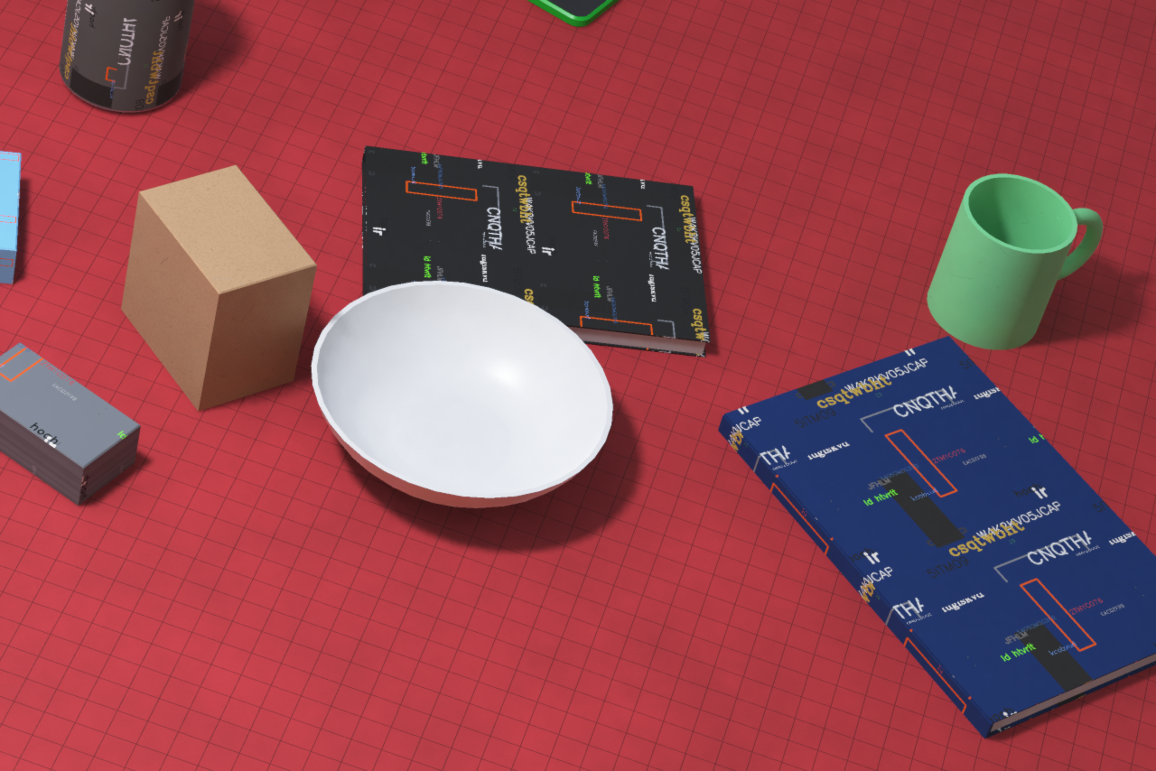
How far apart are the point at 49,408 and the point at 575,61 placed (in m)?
0.501

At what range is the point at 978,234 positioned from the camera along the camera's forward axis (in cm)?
200.6

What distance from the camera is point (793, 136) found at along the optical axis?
2.161m

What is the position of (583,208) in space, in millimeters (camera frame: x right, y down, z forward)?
(4, -107, 2049)

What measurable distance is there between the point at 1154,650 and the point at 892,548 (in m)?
0.154

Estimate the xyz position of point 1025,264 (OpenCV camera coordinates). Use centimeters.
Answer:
(26.3, -7.1, 200.5)

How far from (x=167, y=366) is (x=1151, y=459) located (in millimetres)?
580

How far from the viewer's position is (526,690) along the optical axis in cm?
178.4

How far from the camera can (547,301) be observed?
198.3 cm

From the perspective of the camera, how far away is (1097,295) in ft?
6.922

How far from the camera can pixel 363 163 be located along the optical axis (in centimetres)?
205.6

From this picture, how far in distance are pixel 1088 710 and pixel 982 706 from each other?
0.070 metres

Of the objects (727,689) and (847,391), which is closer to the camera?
(727,689)

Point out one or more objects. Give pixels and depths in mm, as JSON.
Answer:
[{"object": "box", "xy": [60, 427], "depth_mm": 1808}, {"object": "book", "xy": [959, 530], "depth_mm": 1916}]

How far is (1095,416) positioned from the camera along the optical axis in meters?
2.029

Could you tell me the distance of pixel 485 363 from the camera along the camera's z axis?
6.353 feet

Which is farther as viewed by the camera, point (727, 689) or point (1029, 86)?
point (1029, 86)

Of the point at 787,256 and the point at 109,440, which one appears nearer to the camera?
the point at 109,440
